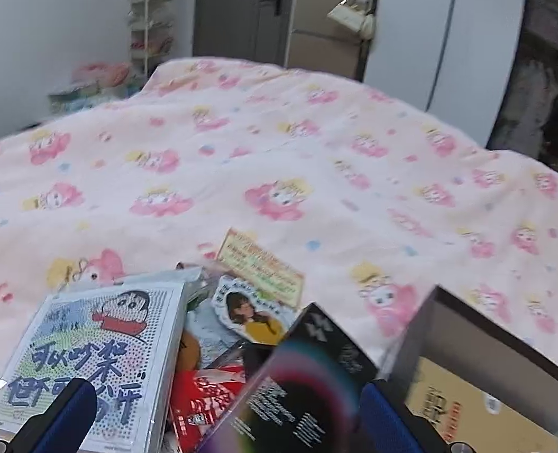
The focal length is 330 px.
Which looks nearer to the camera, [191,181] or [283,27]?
[191,181]

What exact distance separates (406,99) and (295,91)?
1.111m

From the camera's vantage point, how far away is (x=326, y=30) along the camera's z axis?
1.689 meters

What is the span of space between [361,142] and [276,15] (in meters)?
1.987

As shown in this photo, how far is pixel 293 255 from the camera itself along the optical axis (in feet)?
1.348

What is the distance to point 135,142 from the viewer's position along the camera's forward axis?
0.560m

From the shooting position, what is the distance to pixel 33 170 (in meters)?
0.436

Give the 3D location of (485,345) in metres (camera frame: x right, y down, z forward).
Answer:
(0.215, 0.106, 0.268)

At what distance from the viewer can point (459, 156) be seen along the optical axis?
734 millimetres

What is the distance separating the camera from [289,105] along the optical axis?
0.801 metres

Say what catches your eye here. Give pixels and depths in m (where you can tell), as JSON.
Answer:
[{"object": "photo card", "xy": [253, 317], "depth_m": 0.311}, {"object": "grey open box", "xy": [512, 343]}, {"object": "red packet", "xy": [200, 401], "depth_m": 0.228}, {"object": "yellow card", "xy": [264, 264], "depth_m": 0.363}, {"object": "flat cartoon-print pack", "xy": [94, 370], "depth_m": 0.199}, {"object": "rainbow ring", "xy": [285, 428]}]

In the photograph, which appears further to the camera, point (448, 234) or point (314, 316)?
point (448, 234)

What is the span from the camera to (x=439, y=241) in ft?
1.723

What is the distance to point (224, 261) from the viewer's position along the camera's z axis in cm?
33.3

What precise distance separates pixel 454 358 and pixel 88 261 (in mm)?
424

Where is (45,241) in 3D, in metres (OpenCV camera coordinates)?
(-0.283, 0.007, 0.325)

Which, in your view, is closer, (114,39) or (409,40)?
(409,40)

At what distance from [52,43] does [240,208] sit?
201.6 centimetres
